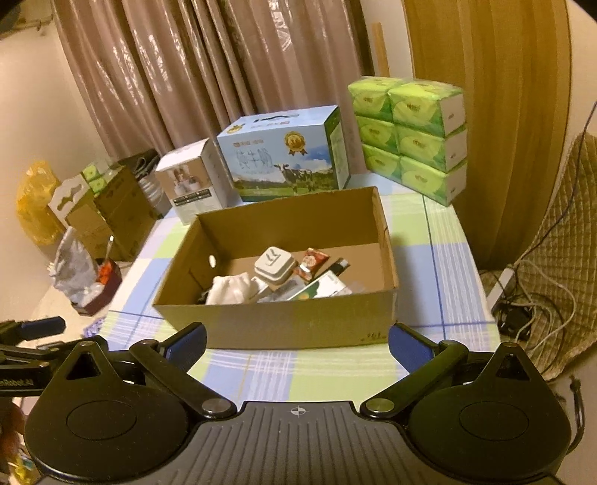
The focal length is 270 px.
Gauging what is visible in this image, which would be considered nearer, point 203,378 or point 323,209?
point 203,378

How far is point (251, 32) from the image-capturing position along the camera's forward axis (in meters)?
1.051

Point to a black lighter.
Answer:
(337,267)

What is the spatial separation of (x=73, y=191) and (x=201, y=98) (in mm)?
929

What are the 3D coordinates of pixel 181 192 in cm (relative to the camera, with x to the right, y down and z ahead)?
(-29.7, -16.9, 66.3)

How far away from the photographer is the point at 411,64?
488 mm

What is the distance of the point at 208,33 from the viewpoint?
3.356ft

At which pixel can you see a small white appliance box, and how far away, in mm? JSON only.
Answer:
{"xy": [190, 181], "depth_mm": 641}

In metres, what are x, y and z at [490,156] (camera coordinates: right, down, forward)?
(0.522, -0.276, 0.591)

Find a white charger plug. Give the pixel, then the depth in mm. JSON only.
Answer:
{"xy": [272, 265], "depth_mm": 507}

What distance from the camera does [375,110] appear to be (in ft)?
1.788

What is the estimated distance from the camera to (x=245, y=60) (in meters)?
1.161

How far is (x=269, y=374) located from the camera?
1.286 feet

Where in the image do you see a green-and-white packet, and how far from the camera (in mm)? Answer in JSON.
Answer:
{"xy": [320, 287], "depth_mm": 435}

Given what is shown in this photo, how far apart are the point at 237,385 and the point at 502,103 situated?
0.845 metres

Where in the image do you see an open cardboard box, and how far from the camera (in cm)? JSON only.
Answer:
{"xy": [283, 324], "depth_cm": 35.5}

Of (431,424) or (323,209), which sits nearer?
(431,424)

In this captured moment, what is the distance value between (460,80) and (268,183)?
54.4 cm

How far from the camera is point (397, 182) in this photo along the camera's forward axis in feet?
2.093

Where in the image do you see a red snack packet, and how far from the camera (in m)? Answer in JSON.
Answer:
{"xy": [311, 261], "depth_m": 0.508}

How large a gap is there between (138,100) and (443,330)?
1.825 metres

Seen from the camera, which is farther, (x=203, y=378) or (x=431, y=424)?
(x=203, y=378)

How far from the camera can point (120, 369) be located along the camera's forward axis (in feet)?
0.235
